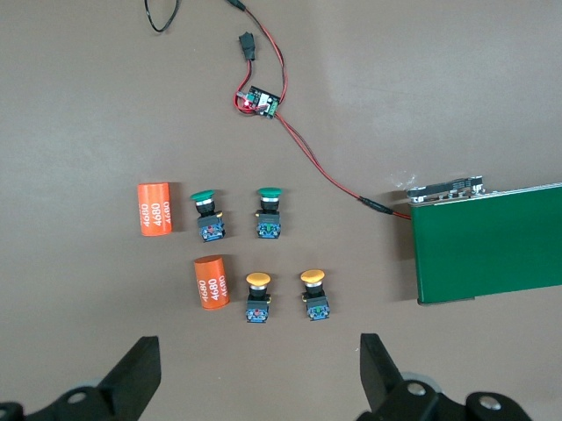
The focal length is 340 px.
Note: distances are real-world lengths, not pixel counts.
| point (x=392, y=60) → point (x=497, y=111) length | 7.3 inches |
| point (x=190, y=46) distance from viewpoint | 20.4 inches |
| point (x=497, y=111) observed depth | 20.9 inches |
